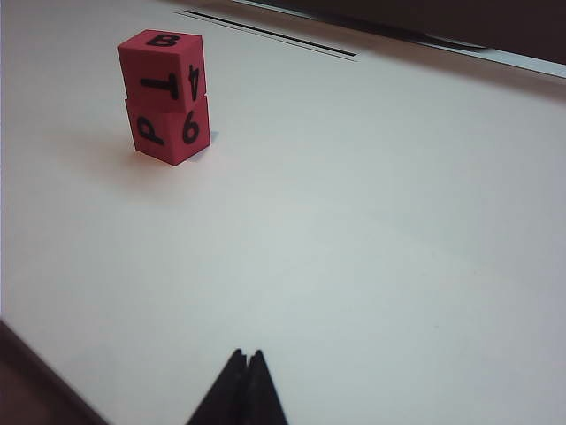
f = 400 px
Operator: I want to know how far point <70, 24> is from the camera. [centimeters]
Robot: 68.3
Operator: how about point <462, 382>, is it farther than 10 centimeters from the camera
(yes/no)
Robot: yes
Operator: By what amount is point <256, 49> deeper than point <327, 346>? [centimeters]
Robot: 40.4
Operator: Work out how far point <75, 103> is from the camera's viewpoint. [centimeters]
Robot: 45.4
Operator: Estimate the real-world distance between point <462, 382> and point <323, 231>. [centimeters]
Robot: 13.6
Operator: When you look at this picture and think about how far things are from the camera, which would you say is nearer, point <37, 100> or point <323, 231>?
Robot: point <323, 231>
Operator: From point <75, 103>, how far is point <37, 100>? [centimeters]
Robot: 4.4
